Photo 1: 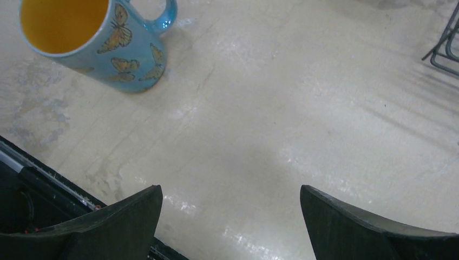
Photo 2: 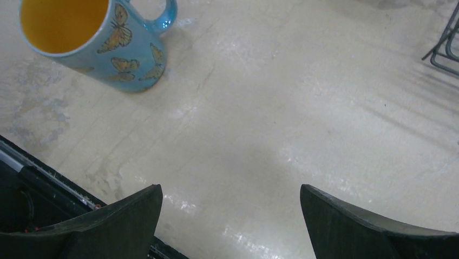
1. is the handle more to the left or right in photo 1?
left
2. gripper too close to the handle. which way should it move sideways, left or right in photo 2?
right
